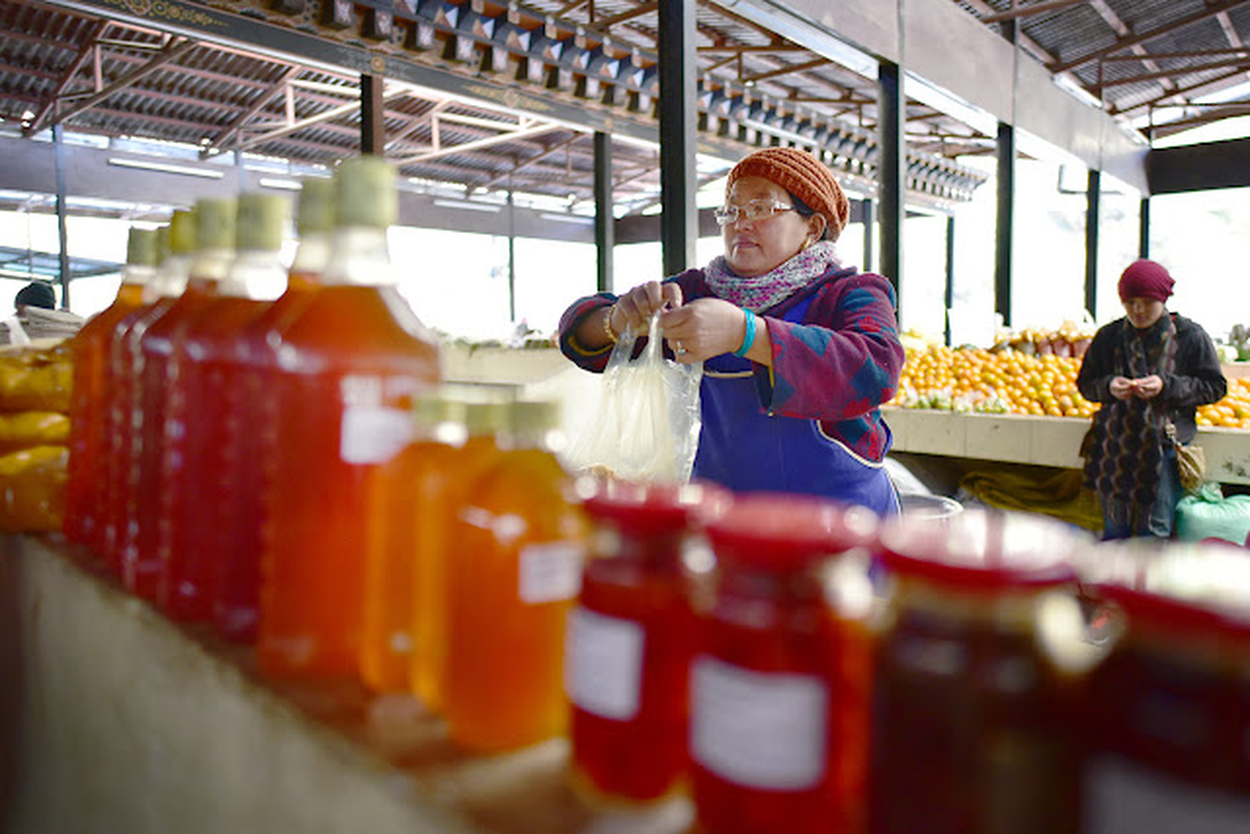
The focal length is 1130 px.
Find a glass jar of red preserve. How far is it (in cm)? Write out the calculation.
Position in the image: (635, 639)
Opposite edges: (620, 799), (647, 487)
Size in pixels = √((647 - 620)² + (799 - 487)²) = 313 px
Actual size ≈ 13.1 cm
Distance from the camera = focal length × actual size / size in pixels = 1130 × 13.1 / 313 = 47.3 cm
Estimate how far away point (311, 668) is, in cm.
62.8
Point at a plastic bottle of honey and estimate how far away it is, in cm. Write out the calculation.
Position in the image: (336, 434)
Opposite edges: (297, 676), (379, 161)
Size in pixels = √((379 - 297)² + (676 - 161)²) = 521 px
Actual size ≈ 28.3 cm
Distance from the camera = focal length × actual size / size in pixels = 1130 × 28.3 / 521 = 61.4 cm
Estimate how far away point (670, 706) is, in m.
0.474
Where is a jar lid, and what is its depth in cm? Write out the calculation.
Position in the image: (983, 549)
Opposite edges: (879, 547), (1090, 545)
Size in pixels = √((1090 - 879)² + (547 - 545)²) = 211 px
Actual size ≈ 7.5 cm
Distance from the camera = focal length × actual size / size in pixels = 1130 × 7.5 / 211 = 40.2 cm
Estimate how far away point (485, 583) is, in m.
0.525
